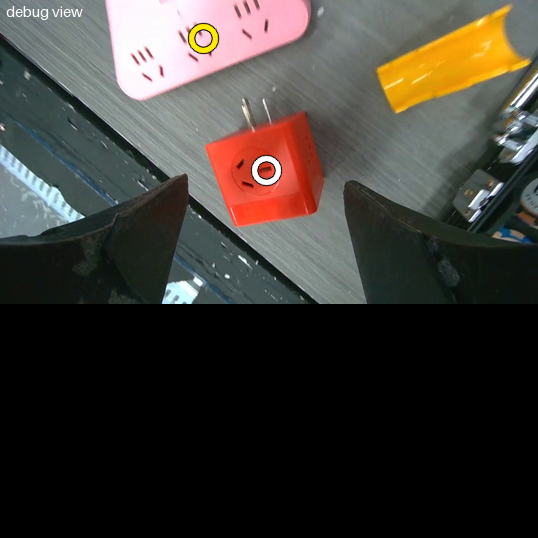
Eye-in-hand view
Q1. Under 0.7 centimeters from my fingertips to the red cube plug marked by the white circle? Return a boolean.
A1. False

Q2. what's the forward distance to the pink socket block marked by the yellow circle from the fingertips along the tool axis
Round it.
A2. 9 centimeters.

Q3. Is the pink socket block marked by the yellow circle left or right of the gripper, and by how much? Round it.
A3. Left 4 centimeters.

